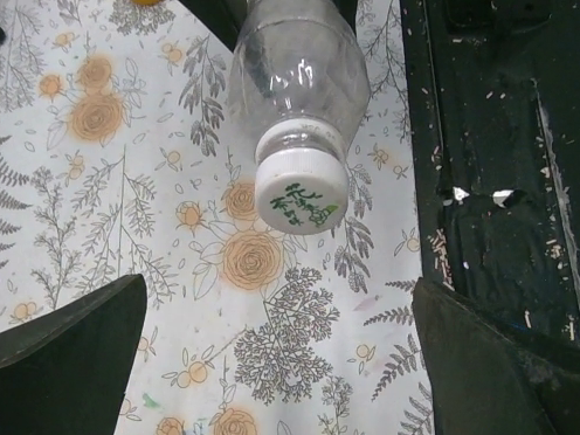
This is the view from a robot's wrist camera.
What's the grasp width for the white cap (centimetres)? It's about 2.8 centimetres across.
Tell me the distance from the viewpoint to the bottle. [centimetres] Its depth is about 15.9 centimetres.
